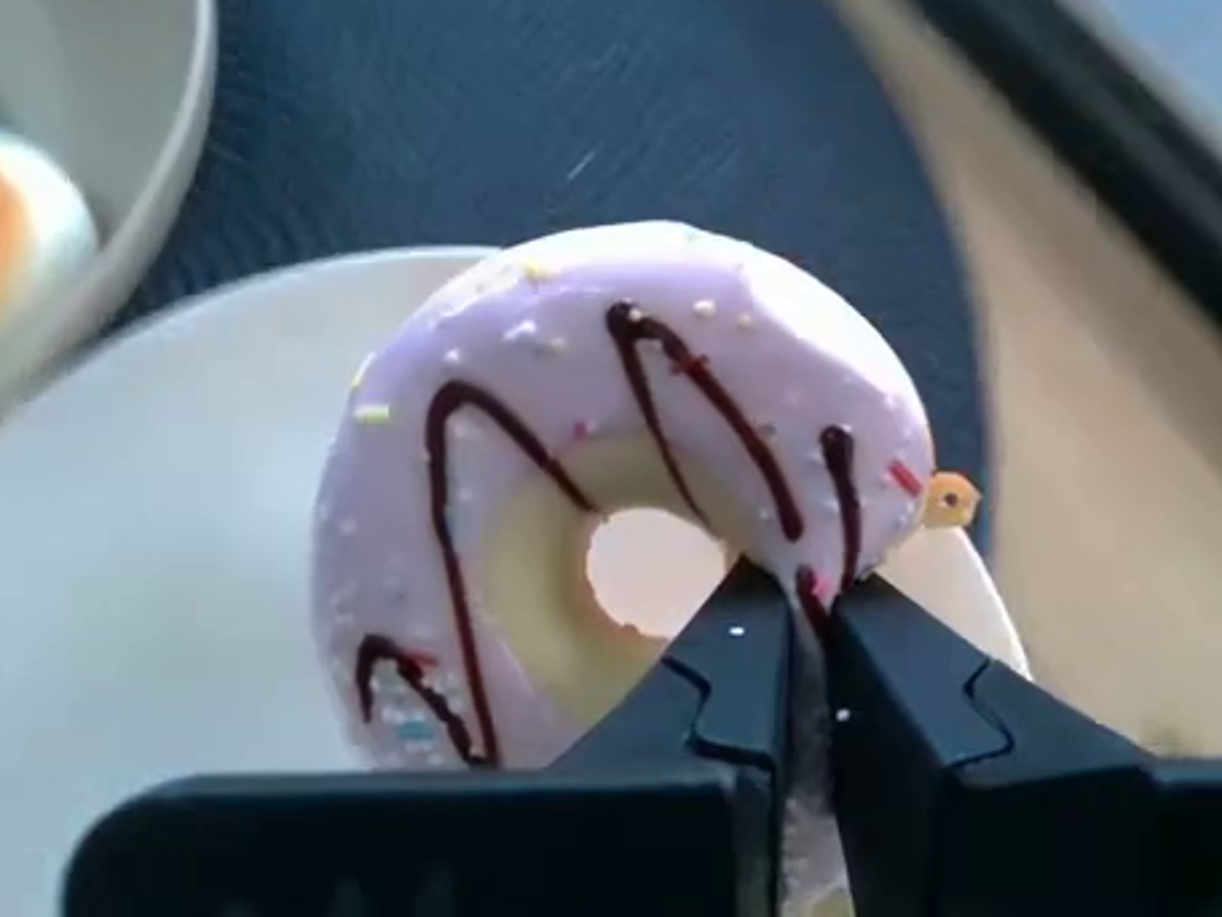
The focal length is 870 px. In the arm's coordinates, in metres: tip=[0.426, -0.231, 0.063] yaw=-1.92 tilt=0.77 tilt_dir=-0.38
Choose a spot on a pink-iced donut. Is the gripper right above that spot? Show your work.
Pink-iced donut: at (617, 489)
Spot straight below the gripper: (811, 583)
Error right in the picture: about -0.024 m
Error up in the picture: about 0.007 m
Picture right, in the arm's axes = (cos(yaw), sin(yaw)) = (cos(-1.92), sin(-1.92)) = (-0.342, -0.940)
Picture up, in the arm's axes = (-sin(yaw), cos(yaw)) = (0.940, -0.342)
Move = error right * picture right + error up * picture up = -0.024 * (-0.342, -0.940) + 0.007 * (0.940, -0.342) = (0.015, 0.020) m
New position = tip + move = (0.426, -0.231) + (0.015, 0.020) = (0.441, -0.211) m
Length of the move = sqrt(0.015^2 + 0.020^2) = 0.025 m
Lined up (within 0.02 m)? 0.025 >= 0.02, so no
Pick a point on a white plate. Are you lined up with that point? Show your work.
White plate: at (95, 620)
Spot straight below the gripper: (811, 583)
Error right in the picture: about -0.123 m
Error up in the picture: about 0.005 m (as if seen from straight overhead; perspective puts the point's pixel below the landing spot)
Picture right, in the arm's axes = (cos(yaw), sin(yaw)) = (cos(-1.92), sin(-1.92)) = (-0.342, -0.940)
Picture up, in the arm's axes = (-sin(yaw), cos(yaw)) = (0.940, -0.342)
Move = error right * picture right + error up * picture up = -0.123 * (-0.342, -0.940) + 0.005 * (0.940, -0.342) = (0.047, 0.114) m
New position = tip + move = (0.426, -0.231) + (0.047, 0.114) = (0.473, -0.117) m
Length of the move = sqrt(0.047^2 + 0.114^2) = 0.123 m
Lined up (within 0.02 m)? 0.123 >= 0.02, so no
